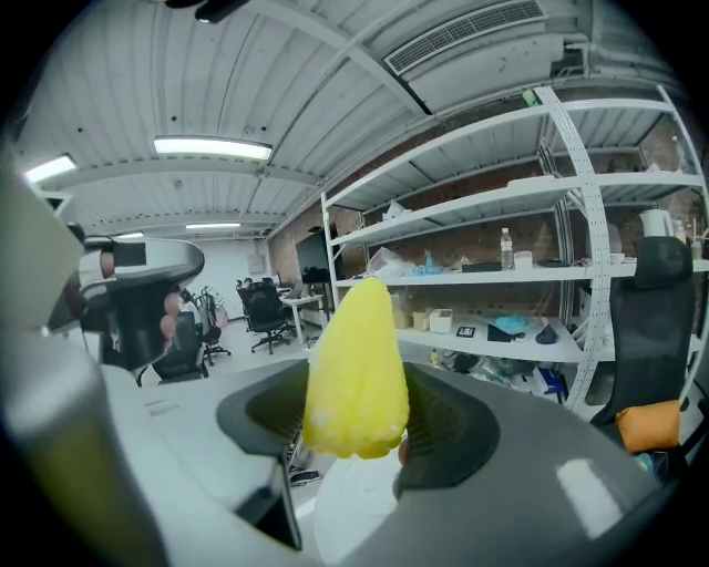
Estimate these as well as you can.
- Is pixel (x=476, y=254) less than 1.9 metres from the camera?
- yep
- In the actual world, pixel (x=483, y=327) is how far from pixel (x=339, y=254)?
- approx. 1.47 metres
- Work out how far pixel (x=281, y=152) is from the camera's viewpoint.
- approx. 1.79 metres
- pixel (x=339, y=254) or pixel (x=294, y=289) nearer to camera
- pixel (x=339, y=254)
- Let me know the depth of pixel (x=249, y=146).
- approx. 1.16 metres
- Please tell me the depth of pixel (x=209, y=338) as seen from the camera.
- approx. 1.90 metres
- i need the depth for pixel (x=483, y=327)
- approx. 0.96 metres
